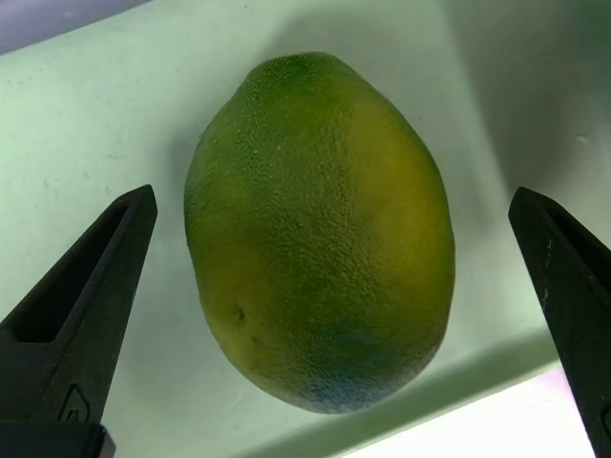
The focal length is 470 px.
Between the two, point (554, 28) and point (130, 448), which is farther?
point (130, 448)

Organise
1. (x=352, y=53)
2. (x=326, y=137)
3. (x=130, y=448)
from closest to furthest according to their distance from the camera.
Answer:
(x=326, y=137) → (x=352, y=53) → (x=130, y=448)

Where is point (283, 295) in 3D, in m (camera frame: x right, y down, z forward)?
(-0.004, 0.013, 0.092)

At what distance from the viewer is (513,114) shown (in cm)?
15.1

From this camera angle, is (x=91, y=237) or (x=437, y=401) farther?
(x=437, y=401)

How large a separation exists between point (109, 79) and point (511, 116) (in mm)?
125

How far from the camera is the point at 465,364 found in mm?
171

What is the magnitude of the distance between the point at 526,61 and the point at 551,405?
0.130m

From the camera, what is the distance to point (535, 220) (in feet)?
0.384

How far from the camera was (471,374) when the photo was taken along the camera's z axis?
169mm

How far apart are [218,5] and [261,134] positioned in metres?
0.066

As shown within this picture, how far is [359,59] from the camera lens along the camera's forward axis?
14.2cm

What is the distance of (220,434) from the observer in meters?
0.169

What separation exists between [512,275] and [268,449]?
0.108 m

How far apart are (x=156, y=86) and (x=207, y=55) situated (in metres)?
0.018

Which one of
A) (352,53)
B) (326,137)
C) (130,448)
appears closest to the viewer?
(326,137)

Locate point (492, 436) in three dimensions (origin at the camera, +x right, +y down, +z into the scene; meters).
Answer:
(0.073, 0.081, 0.185)

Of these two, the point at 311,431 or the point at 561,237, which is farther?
the point at 311,431

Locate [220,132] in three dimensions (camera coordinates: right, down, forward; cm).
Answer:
(-1.8, -2.1, 9.9)

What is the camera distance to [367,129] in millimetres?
91

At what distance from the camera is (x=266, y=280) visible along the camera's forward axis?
0.092 metres

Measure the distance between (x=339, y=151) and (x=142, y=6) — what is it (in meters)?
0.085

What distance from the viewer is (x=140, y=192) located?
0.395 feet
